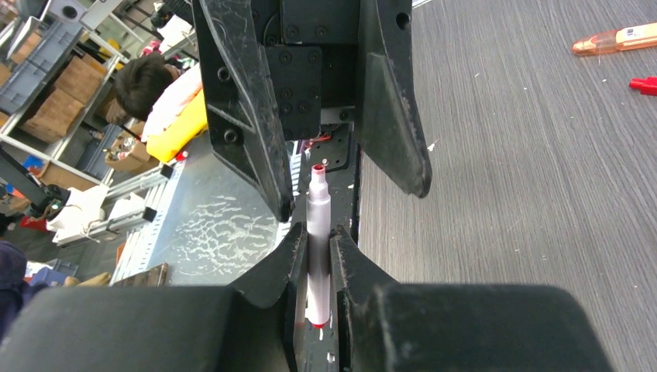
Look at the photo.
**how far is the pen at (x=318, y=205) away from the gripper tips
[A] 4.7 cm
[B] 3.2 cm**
[B] 3.2 cm

